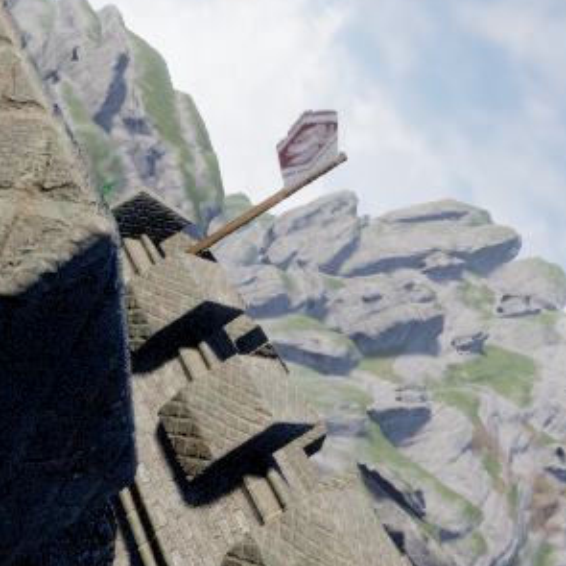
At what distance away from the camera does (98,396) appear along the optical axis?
5.46 ft

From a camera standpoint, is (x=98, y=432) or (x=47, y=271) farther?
(x=98, y=432)

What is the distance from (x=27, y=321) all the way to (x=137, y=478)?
1043 cm

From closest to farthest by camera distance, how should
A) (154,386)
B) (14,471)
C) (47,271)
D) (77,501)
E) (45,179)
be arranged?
(47,271) < (45,179) < (14,471) < (77,501) < (154,386)

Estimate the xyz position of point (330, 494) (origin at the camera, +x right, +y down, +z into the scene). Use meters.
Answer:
(0.59, 3.07, 10.19)

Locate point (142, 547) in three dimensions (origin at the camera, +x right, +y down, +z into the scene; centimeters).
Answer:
(-240, 425, 1061)

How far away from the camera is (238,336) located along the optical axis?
784 inches

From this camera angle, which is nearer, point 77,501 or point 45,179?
point 45,179

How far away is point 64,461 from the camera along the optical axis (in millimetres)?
1844

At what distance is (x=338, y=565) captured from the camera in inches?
374

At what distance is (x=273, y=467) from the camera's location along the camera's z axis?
10794 mm

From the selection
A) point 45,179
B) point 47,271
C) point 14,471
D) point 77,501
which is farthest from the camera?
point 77,501

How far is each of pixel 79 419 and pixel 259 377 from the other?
31.0 feet

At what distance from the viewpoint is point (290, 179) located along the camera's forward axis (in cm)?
1367

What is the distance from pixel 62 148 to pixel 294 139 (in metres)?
11.1

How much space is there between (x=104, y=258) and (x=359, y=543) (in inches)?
371

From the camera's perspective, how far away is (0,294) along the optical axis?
1211mm

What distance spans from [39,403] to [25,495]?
0.52m

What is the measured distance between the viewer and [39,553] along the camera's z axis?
19.4 meters

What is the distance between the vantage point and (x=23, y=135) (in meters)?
1.39

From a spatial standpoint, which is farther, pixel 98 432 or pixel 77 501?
pixel 77 501

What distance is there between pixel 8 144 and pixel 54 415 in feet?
2.38

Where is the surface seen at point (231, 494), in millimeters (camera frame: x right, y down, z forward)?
(-958, 3328, 10646)
